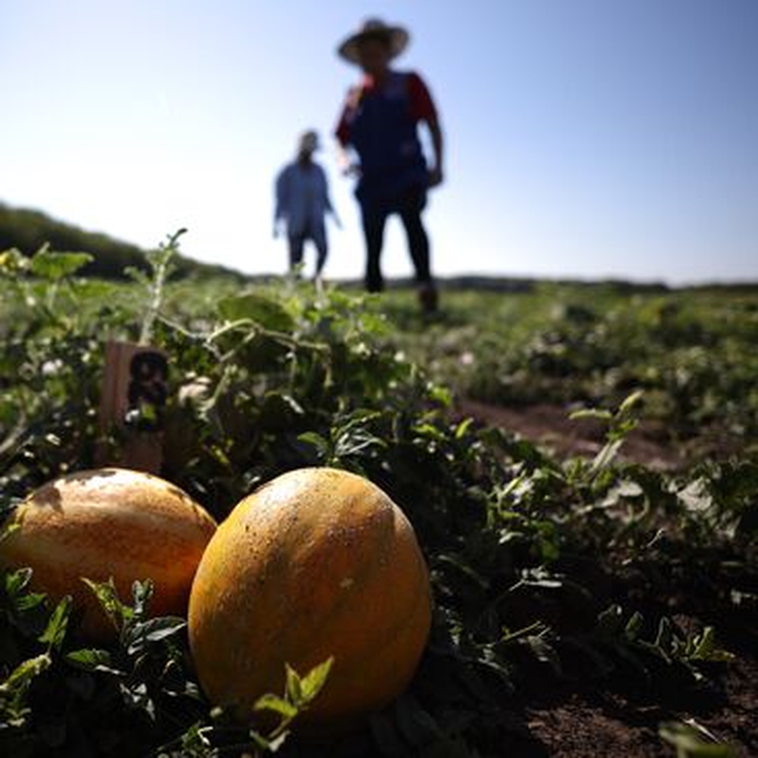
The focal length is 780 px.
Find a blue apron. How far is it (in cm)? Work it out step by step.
Position in the image: (387, 145)
Endpoints: (389, 75), (389, 207)
Apparent span = 207 − 75 = 132 px
True span ≈ 71.5 cm
Depth = focal length × true span ÷ apparent span = 780 × 71.5 ÷ 132 = 422.5 cm
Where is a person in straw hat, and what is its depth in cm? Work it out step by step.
Position in the image: (389, 147)
Endpoints: (374, 19), (426, 310)
Apparent span = √((426 − 374)² + (310 − 19)²) = 296 px
True span ≈ 160.6 cm
Depth = focal length × true span ÷ apparent span = 780 × 160.6 ÷ 296 = 423.2 cm
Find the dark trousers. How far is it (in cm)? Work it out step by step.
Position in the image: (412, 234)
Endpoints: (381, 290), (401, 197)
Apparent span = √((401 − 381)² + (290 − 197)²) = 95 px
True span ≈ 51.6 cm
Depth = focal length × true span ÷ apparent span = 780 × 51.6 ÷ 95 = 423.7 cm
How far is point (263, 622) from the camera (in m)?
1.38
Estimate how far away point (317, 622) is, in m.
1.38
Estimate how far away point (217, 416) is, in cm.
178.6
